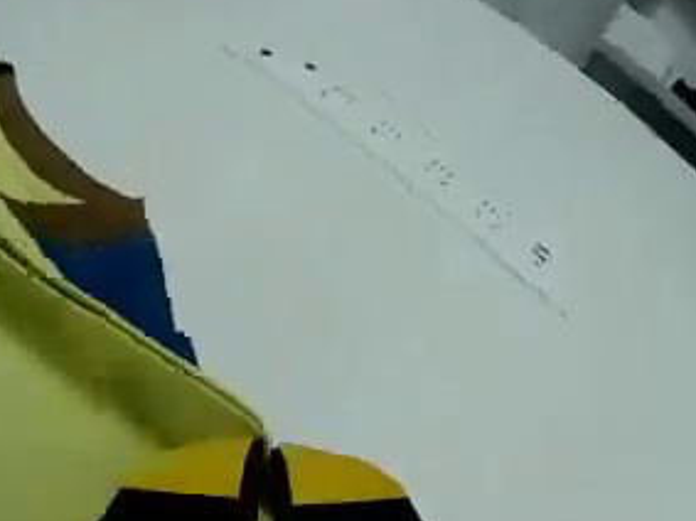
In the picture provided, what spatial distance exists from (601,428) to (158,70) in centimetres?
30.6

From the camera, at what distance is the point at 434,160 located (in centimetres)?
31.7

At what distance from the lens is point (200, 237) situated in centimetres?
19.3

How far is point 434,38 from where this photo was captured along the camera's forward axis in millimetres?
458

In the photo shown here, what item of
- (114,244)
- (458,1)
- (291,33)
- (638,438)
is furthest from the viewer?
(458,1)

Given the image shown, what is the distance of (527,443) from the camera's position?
0.222 metres

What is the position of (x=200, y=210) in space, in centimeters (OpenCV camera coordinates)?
(-5.9, -2.0, 20.0)

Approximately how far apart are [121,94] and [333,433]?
0.565 ft

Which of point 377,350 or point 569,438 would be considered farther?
point 569,438

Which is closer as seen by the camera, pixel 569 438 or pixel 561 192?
pixel 569 438

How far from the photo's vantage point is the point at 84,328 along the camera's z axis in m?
0.139

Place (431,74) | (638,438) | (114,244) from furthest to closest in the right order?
(431,74) → (638,438) → (114,244)

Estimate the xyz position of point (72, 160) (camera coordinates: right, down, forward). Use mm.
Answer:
(-105, -37, 177)

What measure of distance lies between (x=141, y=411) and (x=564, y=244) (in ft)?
0.996

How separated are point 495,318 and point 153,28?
242mm

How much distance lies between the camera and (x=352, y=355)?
201mm

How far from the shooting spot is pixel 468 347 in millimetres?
237

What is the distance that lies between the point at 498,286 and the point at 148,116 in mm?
199

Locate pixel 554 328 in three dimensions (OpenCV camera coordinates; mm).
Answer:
(121, 41, 284)

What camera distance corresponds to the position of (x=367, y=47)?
0.368 meters

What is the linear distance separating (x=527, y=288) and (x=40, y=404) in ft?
0.830

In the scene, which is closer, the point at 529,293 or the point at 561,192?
the point at 529,293

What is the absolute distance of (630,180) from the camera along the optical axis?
54.7 centimetres
